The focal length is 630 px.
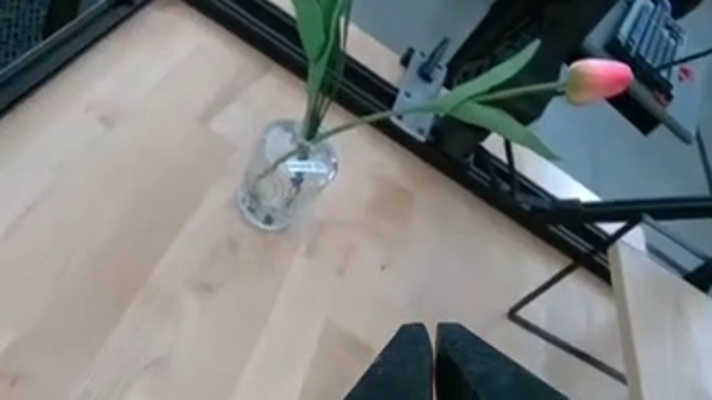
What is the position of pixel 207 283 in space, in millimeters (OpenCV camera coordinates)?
(-115, 66, 494)

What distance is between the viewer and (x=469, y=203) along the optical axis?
74.7 cm

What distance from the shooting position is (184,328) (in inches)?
18.09

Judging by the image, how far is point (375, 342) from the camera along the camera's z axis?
54.2 cm

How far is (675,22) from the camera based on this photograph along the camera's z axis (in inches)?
56.64

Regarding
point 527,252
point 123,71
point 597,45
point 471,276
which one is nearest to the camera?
point 123,71

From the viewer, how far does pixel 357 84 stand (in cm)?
75.3

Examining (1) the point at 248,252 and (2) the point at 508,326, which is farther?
(2) the point at 508,326

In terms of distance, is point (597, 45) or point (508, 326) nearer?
point (508, 326)

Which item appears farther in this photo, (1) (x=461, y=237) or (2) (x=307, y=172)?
(1) (x=461, y=237)

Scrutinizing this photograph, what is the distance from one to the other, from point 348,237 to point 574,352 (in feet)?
0.943

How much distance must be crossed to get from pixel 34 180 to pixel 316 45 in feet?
0.762

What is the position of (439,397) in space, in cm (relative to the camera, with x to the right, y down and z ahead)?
(1.2, 2.8, 8.9)

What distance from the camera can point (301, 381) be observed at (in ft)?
1.576

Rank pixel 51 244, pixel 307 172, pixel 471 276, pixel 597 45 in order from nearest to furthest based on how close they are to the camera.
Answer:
1. pixel 51 244
2. pixel 307 172
3. pixel 471 276
4. pixel 597 45

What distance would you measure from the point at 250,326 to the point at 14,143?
22.6 centimetres

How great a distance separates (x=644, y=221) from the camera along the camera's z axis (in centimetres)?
71.2

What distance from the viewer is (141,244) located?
48.6 cm

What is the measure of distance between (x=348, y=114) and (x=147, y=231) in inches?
12.18

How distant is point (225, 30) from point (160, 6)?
0.071m

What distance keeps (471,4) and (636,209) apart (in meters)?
2.739

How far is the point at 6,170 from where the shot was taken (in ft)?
1.526

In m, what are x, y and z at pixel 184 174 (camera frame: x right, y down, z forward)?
(-0.148, -0.021, 0.552)
